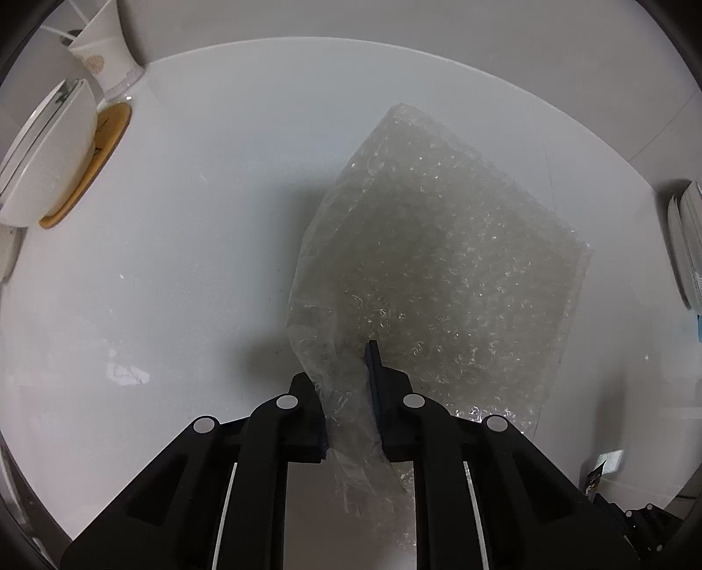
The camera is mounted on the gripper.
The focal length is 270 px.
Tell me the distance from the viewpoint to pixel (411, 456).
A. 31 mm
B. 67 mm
B. 67 mm
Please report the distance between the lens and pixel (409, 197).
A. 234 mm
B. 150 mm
B. 150 mm
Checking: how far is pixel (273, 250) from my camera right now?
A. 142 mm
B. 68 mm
A. 142 mm
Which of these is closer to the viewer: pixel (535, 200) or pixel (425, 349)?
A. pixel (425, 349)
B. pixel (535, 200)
A. pixel (425, 349)
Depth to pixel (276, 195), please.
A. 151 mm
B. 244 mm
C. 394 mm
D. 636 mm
A. 151 mm
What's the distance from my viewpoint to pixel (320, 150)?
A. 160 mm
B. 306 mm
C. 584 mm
A. 160 mm
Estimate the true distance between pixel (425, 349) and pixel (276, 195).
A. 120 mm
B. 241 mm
A. 120 mm
